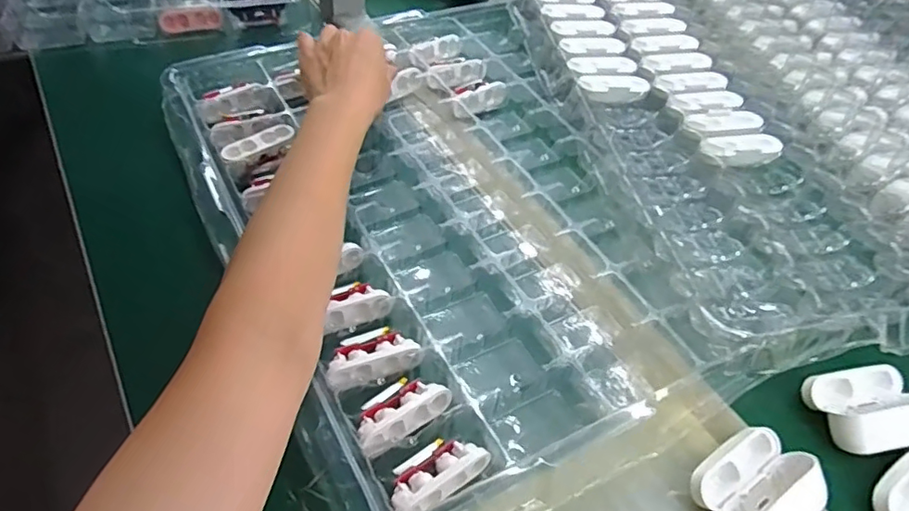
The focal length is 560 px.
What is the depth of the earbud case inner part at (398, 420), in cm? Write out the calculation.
Endpoints: (358, 443), (447, 387)
Physical span ≈ 6.3 cm
Apparent span = sqrt((447 - 358)^2 + (443 - 387)^2) = 105 px
Depth = focal length * physical span / apparent span = 560 * 6.3 / 105 = 33.6 cm
